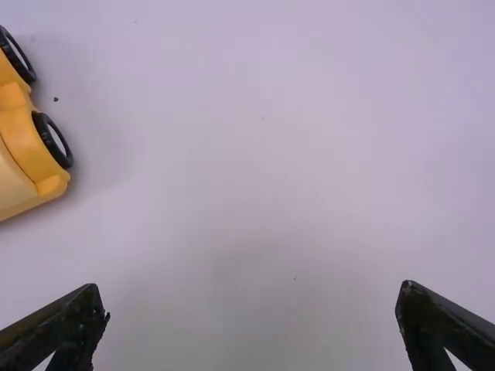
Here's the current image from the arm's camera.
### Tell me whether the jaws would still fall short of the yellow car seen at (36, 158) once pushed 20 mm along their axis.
yep

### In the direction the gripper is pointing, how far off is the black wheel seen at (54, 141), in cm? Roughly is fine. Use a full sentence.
Moving straight along its axis, the tool tip reaches the level of the black wheel seen at (54, 141) after 5 cm.

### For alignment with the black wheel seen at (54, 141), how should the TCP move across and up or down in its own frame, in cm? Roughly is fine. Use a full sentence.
Aligning the claw with the black wheel seen at (54, 141) in the gripper frame takes 8 cm to the left and 4 cm up.

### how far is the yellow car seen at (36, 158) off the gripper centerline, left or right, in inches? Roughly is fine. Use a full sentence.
Seen from the wrist camera, the yellow car seen at (36, 158) is offset from the fingertips by 3 in to the left.

